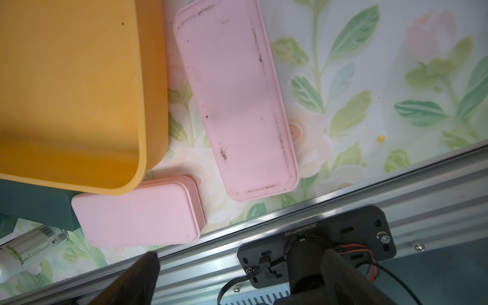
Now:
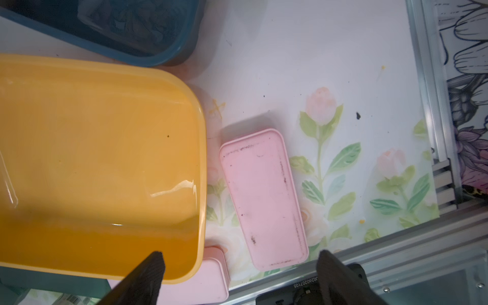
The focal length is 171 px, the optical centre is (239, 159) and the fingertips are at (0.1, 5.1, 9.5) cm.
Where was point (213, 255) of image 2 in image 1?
[179, 179]
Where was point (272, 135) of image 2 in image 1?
out of view
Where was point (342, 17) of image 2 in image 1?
out of view
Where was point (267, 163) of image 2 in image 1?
[235, 33]
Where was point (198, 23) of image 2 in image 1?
out of view
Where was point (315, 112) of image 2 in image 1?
out of view
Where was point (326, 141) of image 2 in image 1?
[325, 8]
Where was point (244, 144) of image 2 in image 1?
[202, 5]
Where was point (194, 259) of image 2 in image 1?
[136, 165]
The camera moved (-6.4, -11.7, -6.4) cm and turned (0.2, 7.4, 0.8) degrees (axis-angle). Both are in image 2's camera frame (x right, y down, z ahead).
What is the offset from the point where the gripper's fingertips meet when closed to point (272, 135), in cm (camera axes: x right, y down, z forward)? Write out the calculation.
In image 1: out of view, so can't triangulate
Estimated depth ≈ 21.5 cm
Right of the camera ≈ 4.2 cm
Down from the camera ≈ -2.7 cm
From the fingertips = (right, down, depth) - fingertips = (4.2, -2.7, 21.5) - (0.1, 5.1, 9.5) = (4.1, -7.8, 12.0) cm
Between the fingers? no
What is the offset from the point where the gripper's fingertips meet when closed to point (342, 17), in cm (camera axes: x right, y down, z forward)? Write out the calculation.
In image 1: out of view, so can't triangulate
Estimated depth ≈ 20.7 cm
Right of the camera ≈ 12.6 cm
Down from the camera ≈ -16.0 cm
From the fingertips = (right, down, depth) - fingertips = (12.6, -16.0, 20.7) - (0.1, 5.1, 9.5) = (12.5, -21.1, 11.2) cm
Between the fingers? no
